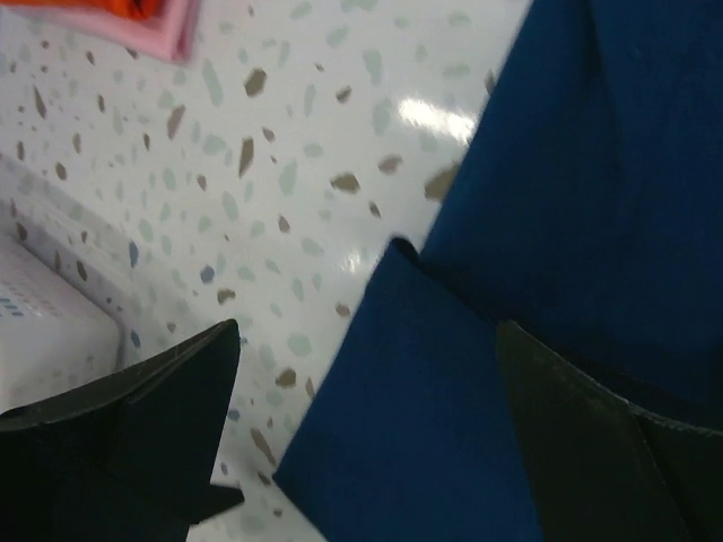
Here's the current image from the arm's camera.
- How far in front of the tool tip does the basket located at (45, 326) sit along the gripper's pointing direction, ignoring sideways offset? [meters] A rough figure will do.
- 0.10 meters
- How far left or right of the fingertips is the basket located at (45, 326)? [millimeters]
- 235 millimeters left
